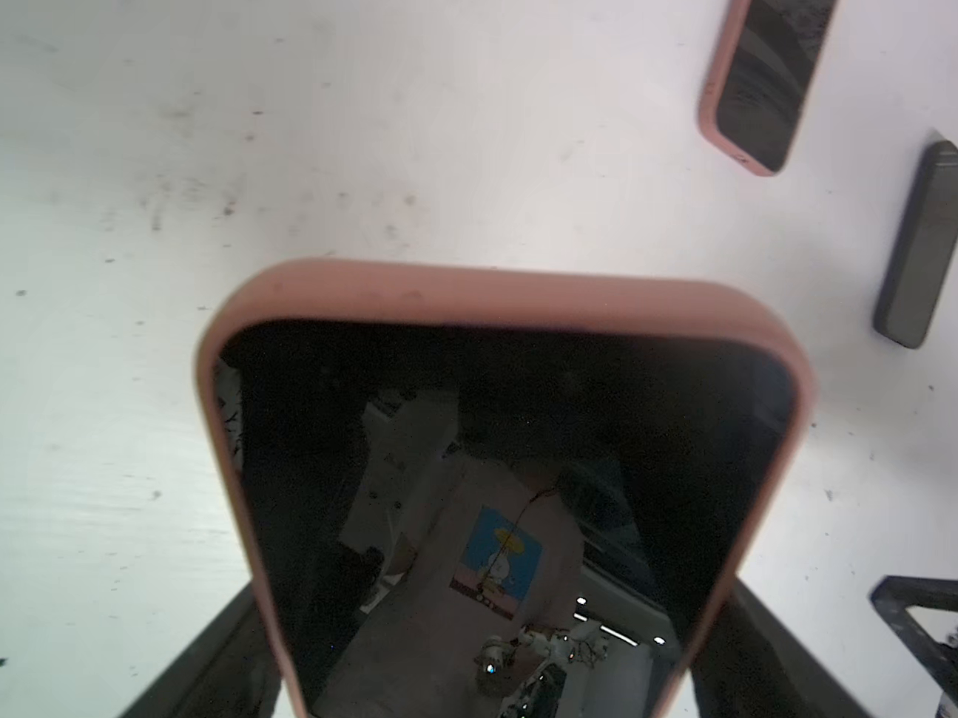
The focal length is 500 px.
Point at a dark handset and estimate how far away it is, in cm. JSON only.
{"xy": [925, 245], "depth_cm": 40.3}
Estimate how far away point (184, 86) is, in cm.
16.7
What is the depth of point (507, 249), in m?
0.234
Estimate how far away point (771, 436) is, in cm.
6.2
